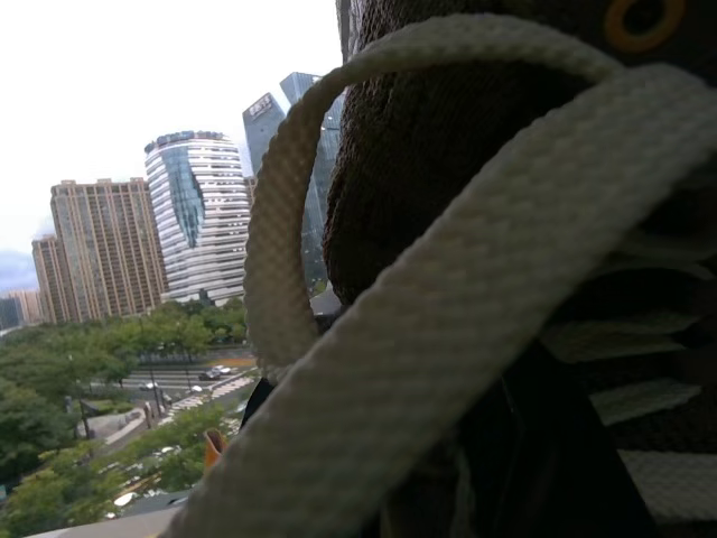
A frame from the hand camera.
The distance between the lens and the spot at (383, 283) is 2.2 inches.
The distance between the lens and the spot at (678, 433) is 3.4 inches.
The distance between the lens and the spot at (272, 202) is 2.9 inches.
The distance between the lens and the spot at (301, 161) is 3.0 inches.
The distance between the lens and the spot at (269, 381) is 2.7 inches.
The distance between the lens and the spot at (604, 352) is 3.5 inches.
